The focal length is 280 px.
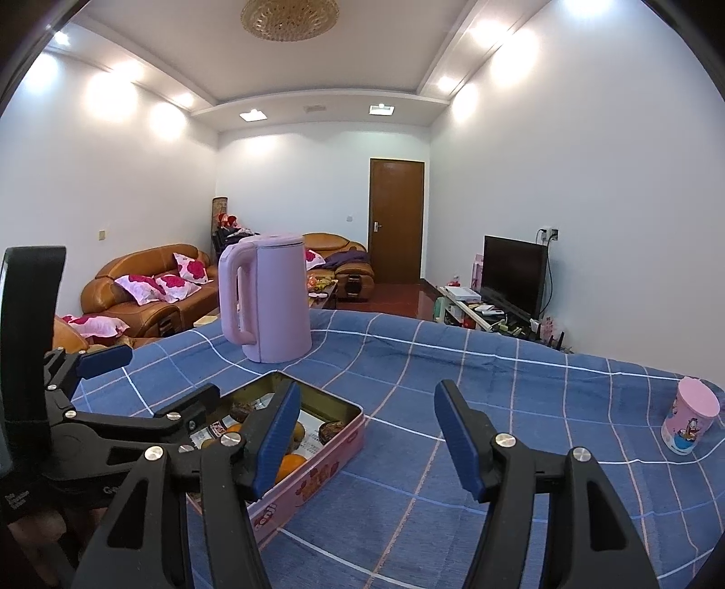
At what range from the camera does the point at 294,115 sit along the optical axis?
342.6cm

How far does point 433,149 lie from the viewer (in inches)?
145.96

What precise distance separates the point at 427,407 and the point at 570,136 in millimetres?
1731

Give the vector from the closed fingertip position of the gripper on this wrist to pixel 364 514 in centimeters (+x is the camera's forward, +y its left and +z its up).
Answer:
(7.1, 0.2, -14.4)

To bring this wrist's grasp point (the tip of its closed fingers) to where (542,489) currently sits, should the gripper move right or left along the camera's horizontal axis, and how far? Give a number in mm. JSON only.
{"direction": "right", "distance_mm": 52}

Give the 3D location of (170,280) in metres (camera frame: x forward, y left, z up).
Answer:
(2.171, 1.854, 0.297)

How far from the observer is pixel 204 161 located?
338.1 centimetres

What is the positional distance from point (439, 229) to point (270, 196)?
2660mm

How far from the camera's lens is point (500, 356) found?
40.3 cm

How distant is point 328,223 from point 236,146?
2170mm

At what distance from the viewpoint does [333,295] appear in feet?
8.614

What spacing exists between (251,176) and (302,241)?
437.8cm

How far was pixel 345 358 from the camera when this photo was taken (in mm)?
487

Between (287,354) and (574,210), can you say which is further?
(574,210)

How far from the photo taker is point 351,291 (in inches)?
133.43

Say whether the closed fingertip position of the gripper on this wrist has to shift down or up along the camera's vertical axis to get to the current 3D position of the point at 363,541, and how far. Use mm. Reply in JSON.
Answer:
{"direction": "down", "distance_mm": 152}

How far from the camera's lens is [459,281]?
9.784ft

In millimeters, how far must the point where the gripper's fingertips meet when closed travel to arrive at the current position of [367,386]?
289

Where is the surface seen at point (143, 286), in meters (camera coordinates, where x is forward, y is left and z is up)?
(1.740, 1.811, 0.210)

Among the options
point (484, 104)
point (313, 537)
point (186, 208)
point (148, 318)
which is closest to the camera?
point (313, 537)

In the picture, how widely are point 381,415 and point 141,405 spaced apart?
1.147 ft

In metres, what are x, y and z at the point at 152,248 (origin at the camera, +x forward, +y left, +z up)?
(2.322, 2.308, 0.688)

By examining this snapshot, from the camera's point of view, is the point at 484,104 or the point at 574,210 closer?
the point at 574,210

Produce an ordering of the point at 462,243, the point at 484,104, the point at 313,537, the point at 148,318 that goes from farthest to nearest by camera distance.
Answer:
1. the point at 462,243
2. the point at 484,104
3. the point at 148,318
4. the point at 313,537

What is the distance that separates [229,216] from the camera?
3.765 metres

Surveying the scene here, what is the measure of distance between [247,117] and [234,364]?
4452mm

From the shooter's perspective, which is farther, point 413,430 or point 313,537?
point 413,430
